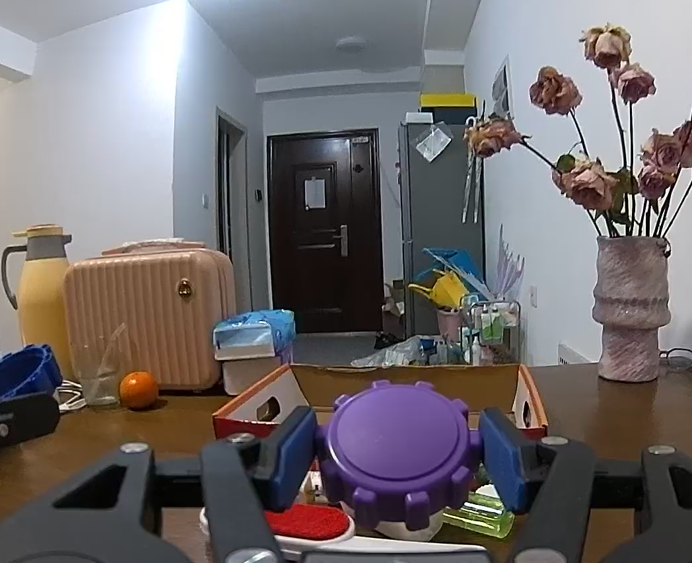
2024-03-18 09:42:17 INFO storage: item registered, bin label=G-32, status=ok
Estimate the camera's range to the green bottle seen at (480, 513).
35.0 centimetres
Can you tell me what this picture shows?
A gripper holds a purple notched cap above a brown table with a box, a suitcase and a vase of flowers, with a dark front door in the background.
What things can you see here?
I can see a purple notched cap, an open cardboard box, a pink suitcase, an orange fruit, a yellow jug, a vase of dried roses and a dark door.
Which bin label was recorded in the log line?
The recorded bin label is G-32.
